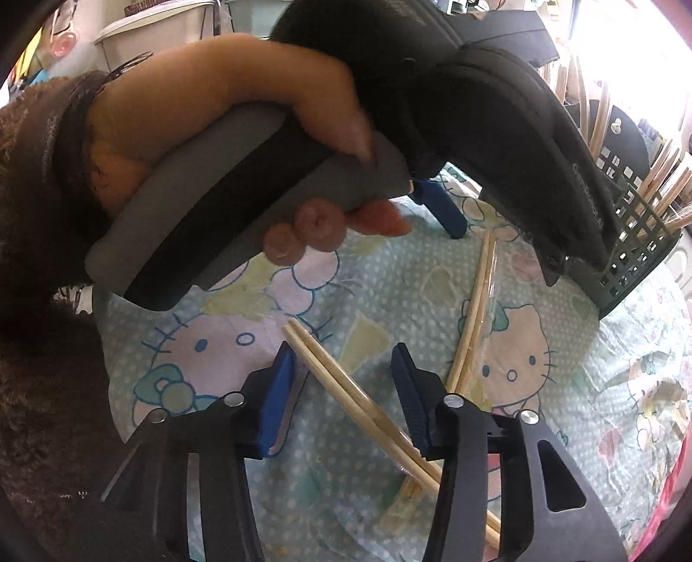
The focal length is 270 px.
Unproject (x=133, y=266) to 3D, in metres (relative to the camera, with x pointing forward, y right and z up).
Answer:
(0.062, -0.064, 0.005)

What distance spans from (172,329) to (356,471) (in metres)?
0.12

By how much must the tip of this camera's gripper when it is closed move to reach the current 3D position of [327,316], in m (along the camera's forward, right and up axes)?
(0.008, -0.010, 0.020)

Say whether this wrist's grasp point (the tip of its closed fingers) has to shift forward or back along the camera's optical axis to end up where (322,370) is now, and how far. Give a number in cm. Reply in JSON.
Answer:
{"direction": "back", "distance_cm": 2.2}

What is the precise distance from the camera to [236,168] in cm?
6.2

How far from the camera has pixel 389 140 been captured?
6.9 centimetres

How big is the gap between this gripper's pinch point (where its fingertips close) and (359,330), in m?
0.01

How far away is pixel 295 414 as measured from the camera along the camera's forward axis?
0.11m

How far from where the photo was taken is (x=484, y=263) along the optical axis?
168mm

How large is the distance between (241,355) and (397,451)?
0.08m

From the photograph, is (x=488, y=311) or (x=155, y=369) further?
(x=488, y=311)

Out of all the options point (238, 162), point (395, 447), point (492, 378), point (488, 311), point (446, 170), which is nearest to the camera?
point (238, 162)

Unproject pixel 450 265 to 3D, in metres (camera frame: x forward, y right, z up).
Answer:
(0.165, 0.071, 0.012)

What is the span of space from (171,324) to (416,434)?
5.16 inches

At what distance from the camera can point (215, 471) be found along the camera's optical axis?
0.05 m

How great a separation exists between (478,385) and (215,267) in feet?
0.43

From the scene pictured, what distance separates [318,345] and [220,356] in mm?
50

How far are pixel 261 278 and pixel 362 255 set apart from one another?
2.45 inches

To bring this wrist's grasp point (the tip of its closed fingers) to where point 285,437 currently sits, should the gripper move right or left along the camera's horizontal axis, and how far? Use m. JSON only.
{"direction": "left", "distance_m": 0.026}

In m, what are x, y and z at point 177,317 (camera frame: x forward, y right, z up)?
(0.126, -0.093, -0.018)

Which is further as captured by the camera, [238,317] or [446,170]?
[446,170]

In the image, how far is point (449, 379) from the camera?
119mm

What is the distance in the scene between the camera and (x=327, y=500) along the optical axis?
0.275 ft

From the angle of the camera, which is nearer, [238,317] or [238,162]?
[238,162]

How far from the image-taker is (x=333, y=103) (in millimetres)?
55

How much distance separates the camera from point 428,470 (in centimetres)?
8.4

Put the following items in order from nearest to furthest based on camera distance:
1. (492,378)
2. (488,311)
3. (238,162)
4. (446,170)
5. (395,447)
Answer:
(238,162) < (395,447) < (492,378) < (488,311) < (446,170)
